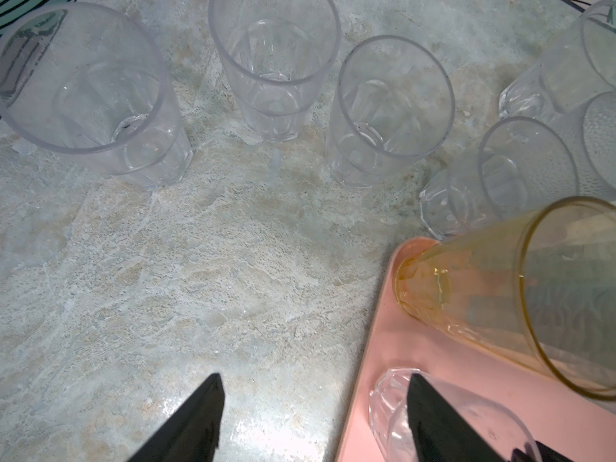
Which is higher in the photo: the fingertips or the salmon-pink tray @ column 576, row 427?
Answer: the fingertips
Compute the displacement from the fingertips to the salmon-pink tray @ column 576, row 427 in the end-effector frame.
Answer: right by 26.0 cm, down by 18.9 cm, forward by 8.7 cm
